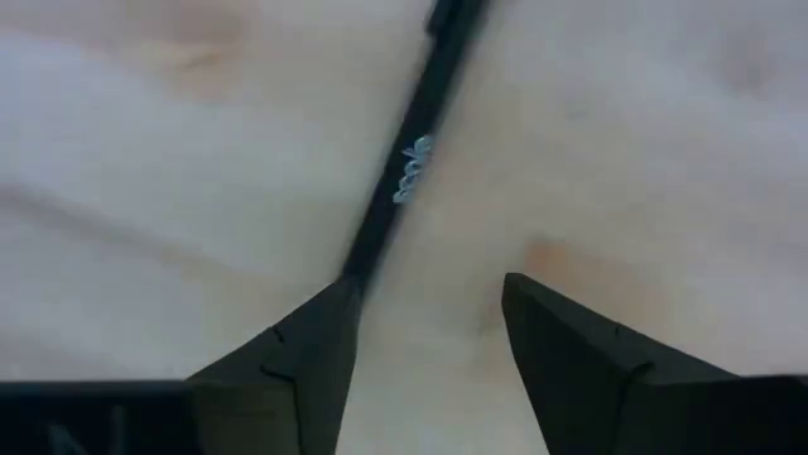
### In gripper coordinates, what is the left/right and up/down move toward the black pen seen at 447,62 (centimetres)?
Move the gripper 0.1 centimetres to the right and 5.9 centimetres up.

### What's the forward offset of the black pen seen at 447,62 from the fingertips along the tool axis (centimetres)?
Roughly 1.9 centimetres ahead of the tips.

